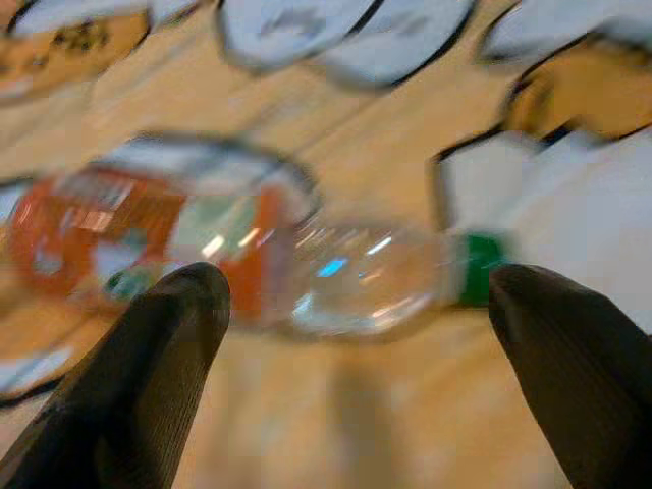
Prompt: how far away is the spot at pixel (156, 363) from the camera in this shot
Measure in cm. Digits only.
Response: 6.4

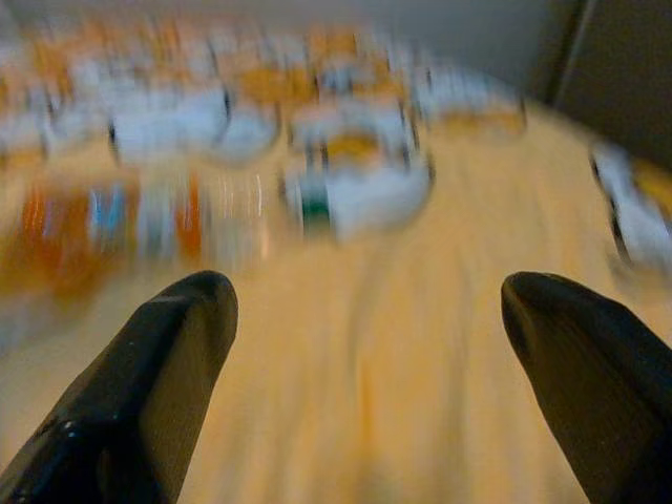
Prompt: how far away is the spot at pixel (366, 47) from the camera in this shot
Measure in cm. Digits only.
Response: 89.3

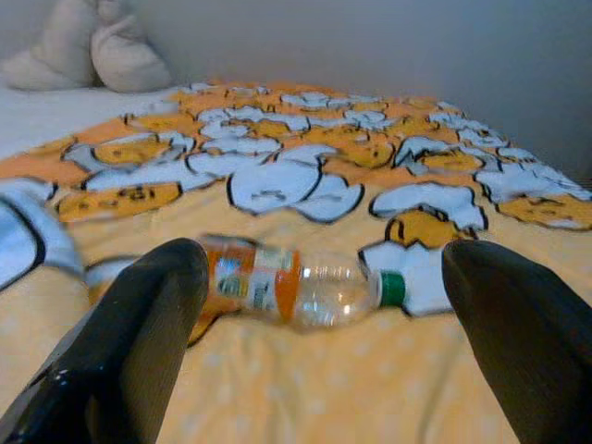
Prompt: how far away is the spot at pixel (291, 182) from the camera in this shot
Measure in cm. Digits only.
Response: 51.3

